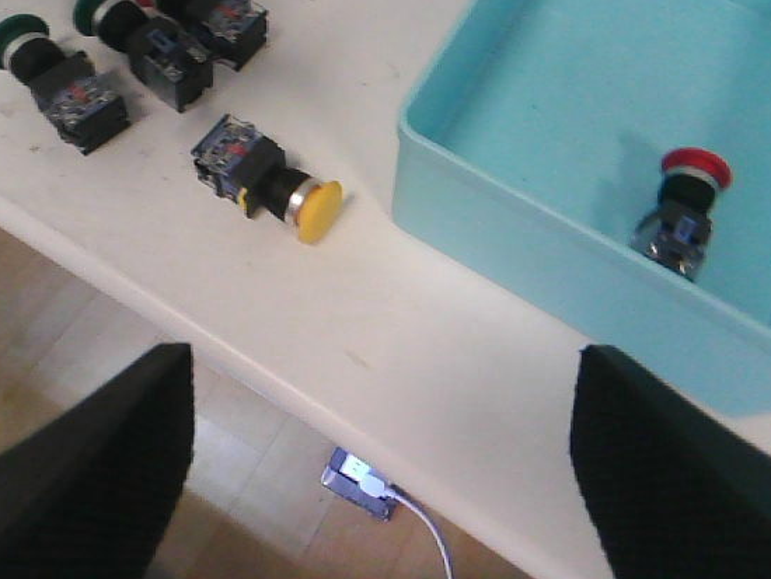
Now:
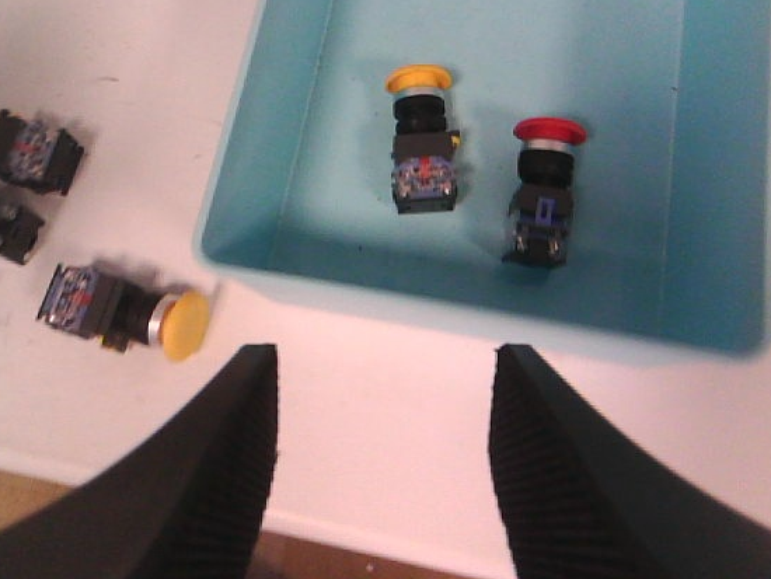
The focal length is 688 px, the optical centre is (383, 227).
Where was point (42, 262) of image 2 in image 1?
[197, 118]
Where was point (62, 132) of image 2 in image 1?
[261, 15]
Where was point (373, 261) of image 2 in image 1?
hidden
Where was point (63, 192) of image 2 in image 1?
[237, 68]
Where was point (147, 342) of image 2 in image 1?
[282, 213]
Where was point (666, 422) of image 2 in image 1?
hidden
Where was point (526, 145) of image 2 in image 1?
[676, 170]
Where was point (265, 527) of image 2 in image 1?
[330, 426]
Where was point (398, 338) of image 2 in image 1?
[503, 301]
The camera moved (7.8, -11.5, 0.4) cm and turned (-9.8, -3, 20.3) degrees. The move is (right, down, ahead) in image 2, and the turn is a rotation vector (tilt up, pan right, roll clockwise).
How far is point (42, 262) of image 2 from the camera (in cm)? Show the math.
Same point in image 1: (197, 118)
Lens distortion: small
With the camera's turn undone = (197, 118) rotated by (9.8, 3, -20.3) degrees = (181, 66)
Disparity in y = 66 − 262 = -196 px
Pixels from centre = 66 − 227 = -161 px
Depth = (focal length × move down − pixels from centre × move ahead) ÷ disparity = (688 × (-11.5) − (-161) × 0.4) ÷ (-196) = (-7912 − (-64.4)) ÷ (-196) = -7847.6 ÷ (-196) = 40.0 cm
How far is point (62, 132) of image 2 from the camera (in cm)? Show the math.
Same point in image 1: (261, 15)
Lens distortion: small
With the camera's turn undone = (261, 15) rotated by (9.8, 3, -20.3) degrees = (200, -63)
Disparity in y = -63 − 132 = -195 px
Pixels from centre = -63 − 227 = -290 px
Depth = (focal length × move down − pixels from centre × move ahead) ÷ disparity = (688 × (-11.5) − (-290) × 0.4) ÷ (-195) = (-7912 − (-116)) ÷ (-195) = -7796 ÷ (-195) = 40.0 cm
